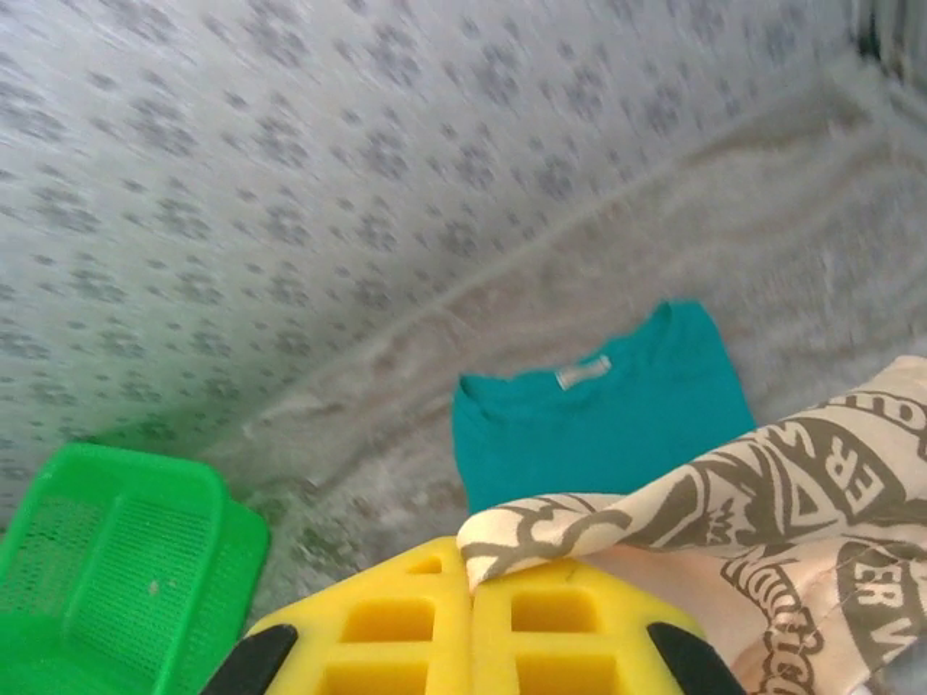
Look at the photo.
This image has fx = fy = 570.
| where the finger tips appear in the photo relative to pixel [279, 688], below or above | above |
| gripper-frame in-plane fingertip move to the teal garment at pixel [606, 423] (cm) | right: 11, down: 16 |
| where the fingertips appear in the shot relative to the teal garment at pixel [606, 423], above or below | below |
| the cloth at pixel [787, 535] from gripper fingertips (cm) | 6 |
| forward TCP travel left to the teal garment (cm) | 29 |
